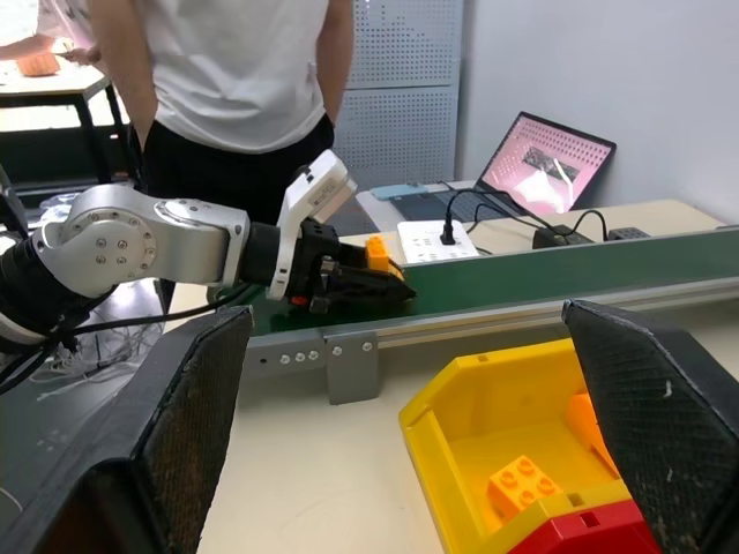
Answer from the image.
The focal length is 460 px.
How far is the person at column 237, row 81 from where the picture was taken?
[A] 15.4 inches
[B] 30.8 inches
B

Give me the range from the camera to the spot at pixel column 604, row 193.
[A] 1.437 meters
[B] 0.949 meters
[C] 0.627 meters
B

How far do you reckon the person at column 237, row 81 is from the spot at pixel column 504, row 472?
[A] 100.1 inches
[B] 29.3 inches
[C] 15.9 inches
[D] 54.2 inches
B

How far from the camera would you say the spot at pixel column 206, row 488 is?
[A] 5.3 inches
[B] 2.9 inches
B

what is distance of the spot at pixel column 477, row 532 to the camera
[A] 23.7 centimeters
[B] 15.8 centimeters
A

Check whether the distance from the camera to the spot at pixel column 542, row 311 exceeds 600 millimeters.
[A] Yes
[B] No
B

